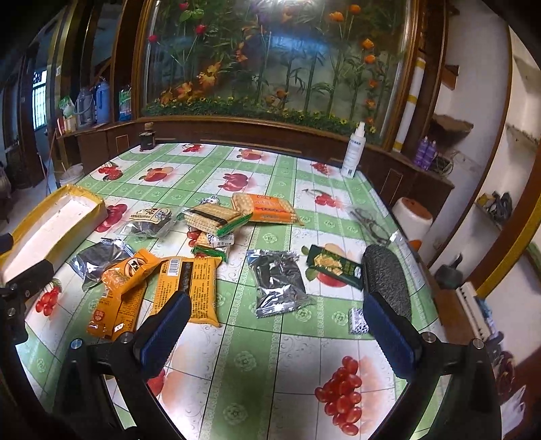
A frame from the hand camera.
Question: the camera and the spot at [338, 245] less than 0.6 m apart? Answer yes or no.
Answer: Yes.

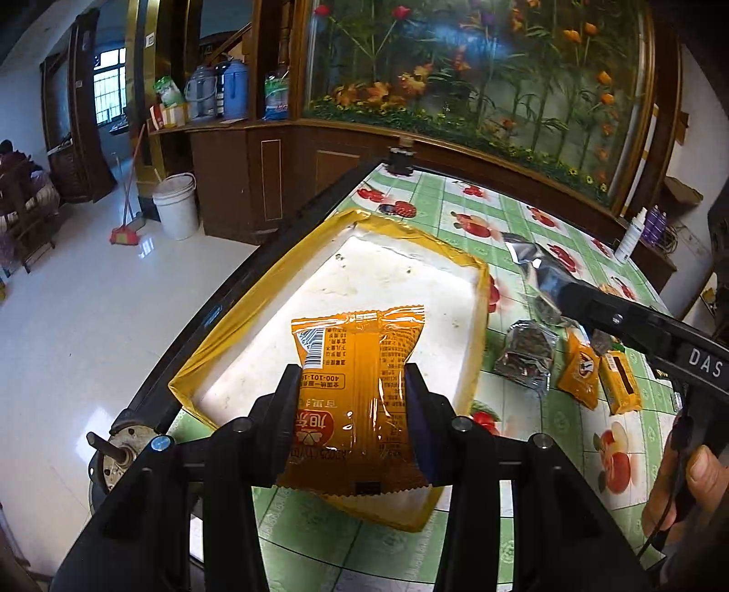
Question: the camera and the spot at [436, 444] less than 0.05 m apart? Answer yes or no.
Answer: No.

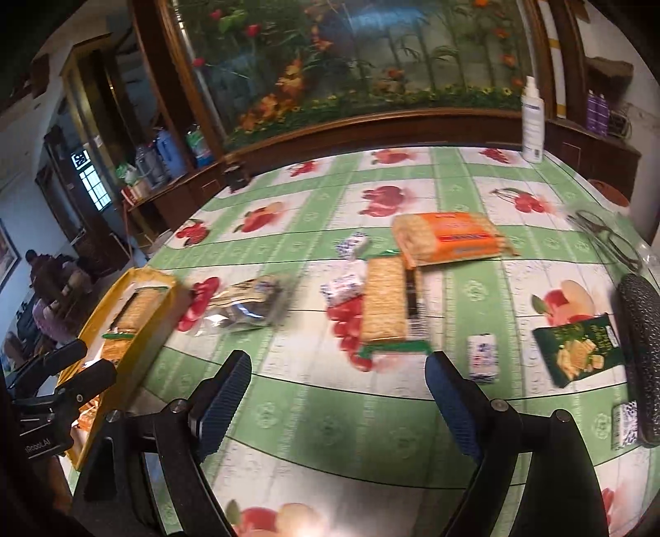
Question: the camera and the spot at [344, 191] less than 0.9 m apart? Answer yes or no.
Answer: Yes.

